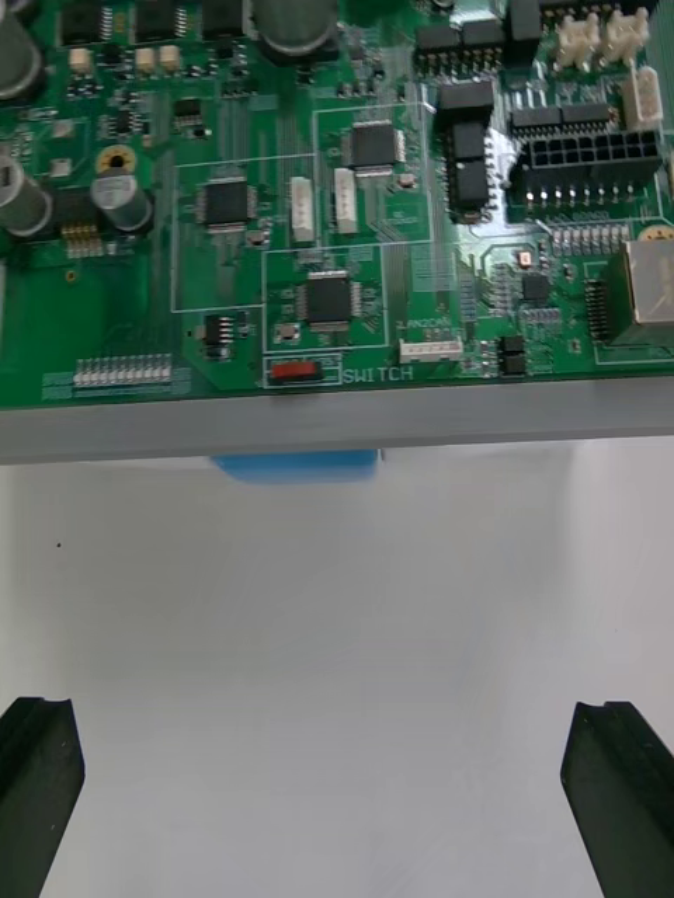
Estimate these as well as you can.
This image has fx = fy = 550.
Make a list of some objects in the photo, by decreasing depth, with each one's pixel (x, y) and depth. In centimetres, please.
blue plastic part: [357, 465]; 16.0 cm
green circuit board: [304, 233]; 12.0 cm
gray metal frame: [636, 406]; 11.0 cm

